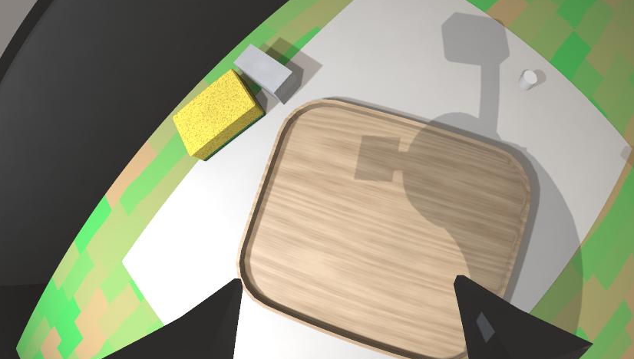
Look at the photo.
- Need the farther of point 151,103 and the block @ 268,74 from the camera. Format: JSON
- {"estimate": "point 151,103"}
- what is distance of the cap @ 527,80 to the camera
Give it in millimetres. Format: JSON
- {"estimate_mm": 293}
- distance from camera to the tray @ 381,228? Give it in millimetres. Format: JSON
- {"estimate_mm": 322}
